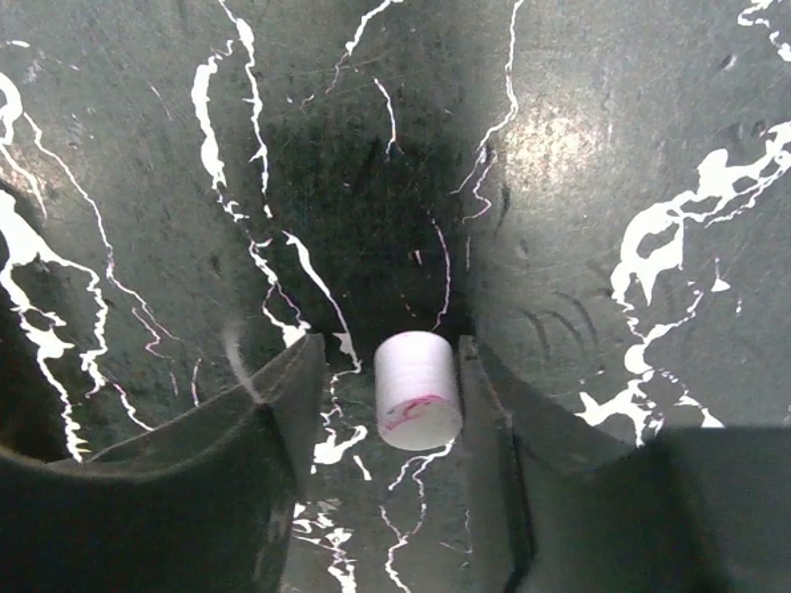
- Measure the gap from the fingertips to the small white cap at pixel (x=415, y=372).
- 1.6 centimetres
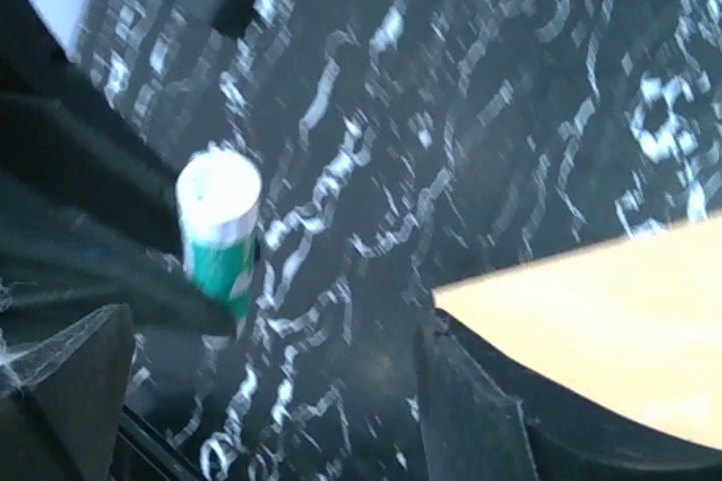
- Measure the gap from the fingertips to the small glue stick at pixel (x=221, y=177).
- 4.2 centimetres
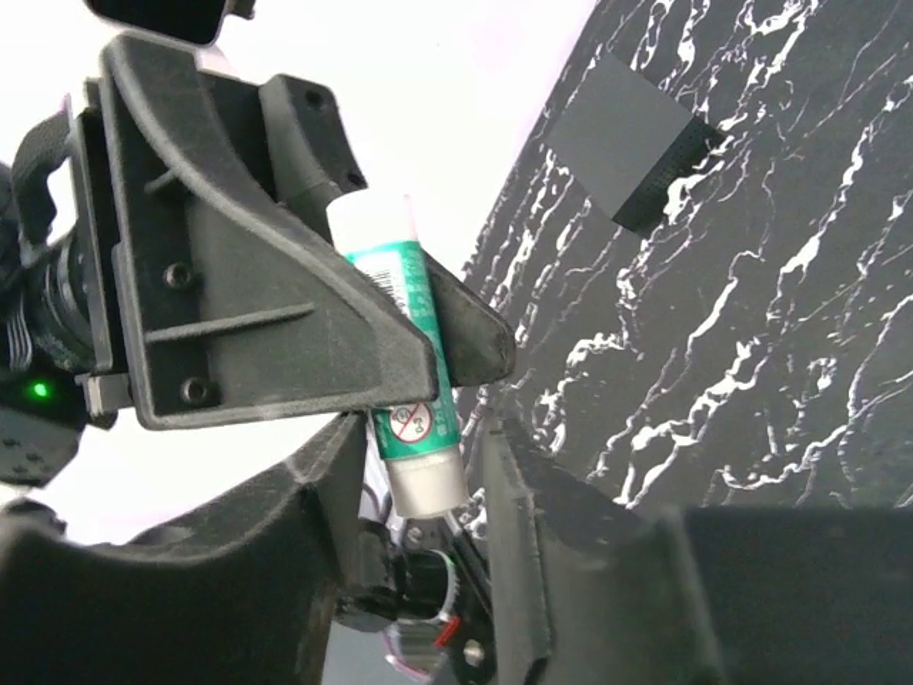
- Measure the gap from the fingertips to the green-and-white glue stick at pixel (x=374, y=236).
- 4.5 centimetres
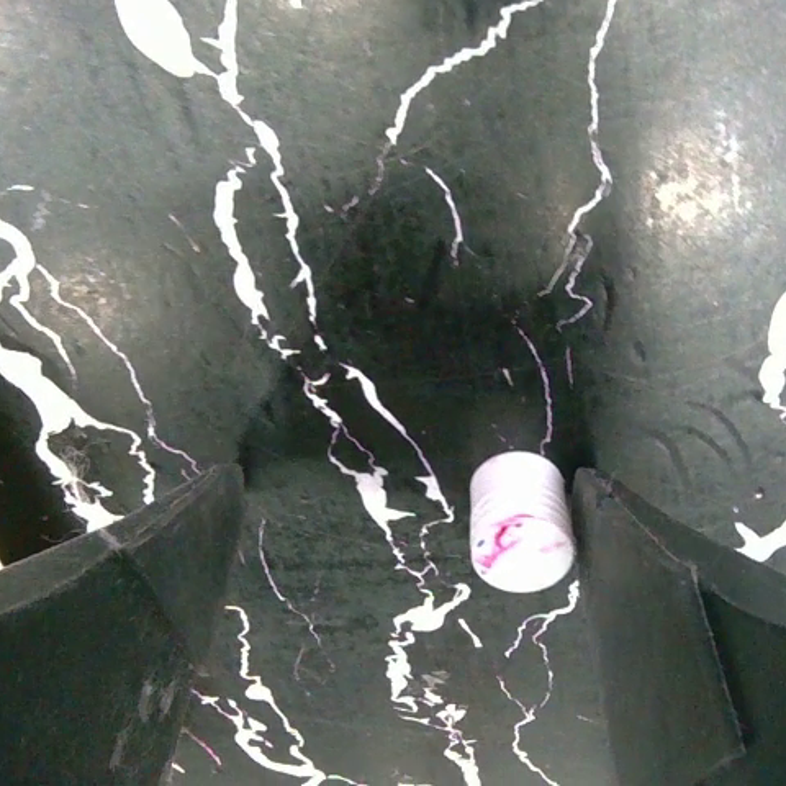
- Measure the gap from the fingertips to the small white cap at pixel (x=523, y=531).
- 2.9 centimetres
